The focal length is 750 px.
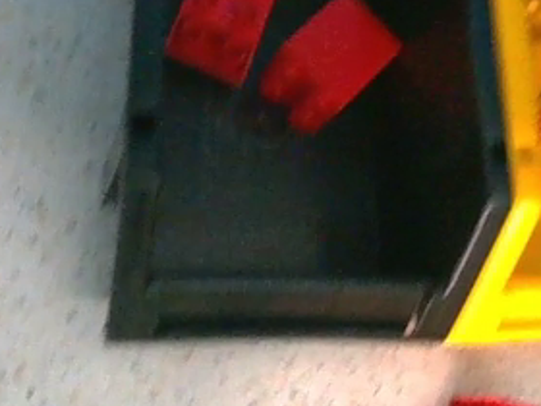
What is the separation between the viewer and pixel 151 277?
228 millimetres

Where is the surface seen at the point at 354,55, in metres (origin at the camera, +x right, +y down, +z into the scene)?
(0.032, -0.055, 0.282)

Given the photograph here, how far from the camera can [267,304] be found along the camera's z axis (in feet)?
0.803

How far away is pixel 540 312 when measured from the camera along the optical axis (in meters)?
0.274

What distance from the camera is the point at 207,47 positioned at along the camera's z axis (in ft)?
0.914

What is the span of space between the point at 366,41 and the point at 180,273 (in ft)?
0.381

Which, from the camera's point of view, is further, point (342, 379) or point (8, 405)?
point (342, 379)

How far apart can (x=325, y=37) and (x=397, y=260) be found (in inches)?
3.46

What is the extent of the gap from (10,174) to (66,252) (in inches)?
1.33

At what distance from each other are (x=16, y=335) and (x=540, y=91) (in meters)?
0.234

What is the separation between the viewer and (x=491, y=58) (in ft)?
0.808

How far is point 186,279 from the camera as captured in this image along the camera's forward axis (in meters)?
0.234

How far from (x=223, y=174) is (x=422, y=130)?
0.077 m

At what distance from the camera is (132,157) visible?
0.664 feet

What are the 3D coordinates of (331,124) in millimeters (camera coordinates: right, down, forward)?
(25, -32, 307)

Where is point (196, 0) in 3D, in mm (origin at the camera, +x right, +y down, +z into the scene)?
(-27, -74, 277)

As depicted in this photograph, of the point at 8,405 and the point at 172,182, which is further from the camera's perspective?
the point at 172,182

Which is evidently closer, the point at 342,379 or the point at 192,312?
the point at 192,312

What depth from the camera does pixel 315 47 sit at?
27.7cm

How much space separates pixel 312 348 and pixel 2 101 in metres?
0.146

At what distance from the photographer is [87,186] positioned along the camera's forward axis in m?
0.275
